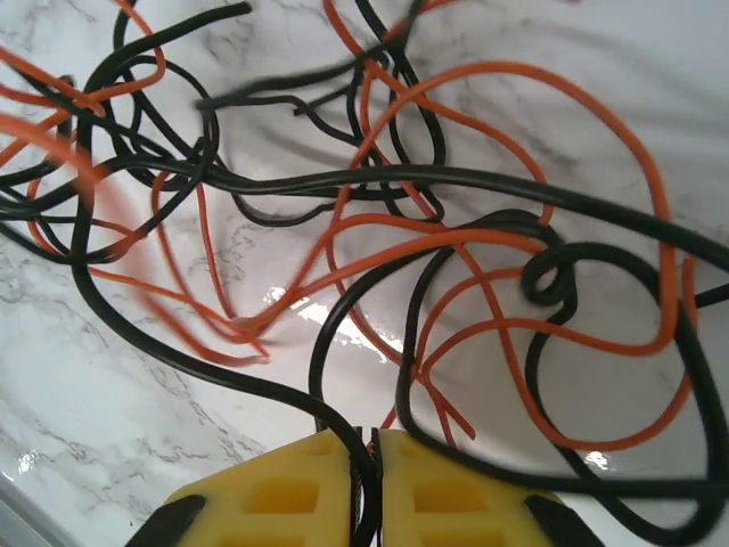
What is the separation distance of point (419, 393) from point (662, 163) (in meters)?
0.073

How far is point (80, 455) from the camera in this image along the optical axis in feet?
0.603

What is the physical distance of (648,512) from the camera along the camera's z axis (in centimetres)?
9.7

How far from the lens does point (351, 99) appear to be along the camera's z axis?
109 mm

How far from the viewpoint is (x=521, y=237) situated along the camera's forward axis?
3.59 inches

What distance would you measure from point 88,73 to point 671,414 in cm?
18.8

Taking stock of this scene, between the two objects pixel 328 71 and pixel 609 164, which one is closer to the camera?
pixel 609 164

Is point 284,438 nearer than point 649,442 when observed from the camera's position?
No

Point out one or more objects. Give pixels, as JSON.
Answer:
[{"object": "black strand", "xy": [333, 424]}]

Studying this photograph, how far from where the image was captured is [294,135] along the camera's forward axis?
0.387 ft

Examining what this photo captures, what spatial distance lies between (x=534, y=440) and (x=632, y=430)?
0.068 ft

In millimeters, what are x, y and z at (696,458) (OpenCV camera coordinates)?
(68, 37, 91)

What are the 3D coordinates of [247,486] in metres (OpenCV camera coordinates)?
(-0.018, 0.032, 0.068)

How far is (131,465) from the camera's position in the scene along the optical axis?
171mm

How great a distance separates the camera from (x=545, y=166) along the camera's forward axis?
94 millimetres

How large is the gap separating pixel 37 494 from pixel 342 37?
23.3 centimetres

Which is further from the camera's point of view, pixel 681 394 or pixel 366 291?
pixel 366 291

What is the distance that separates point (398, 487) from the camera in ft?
0.220
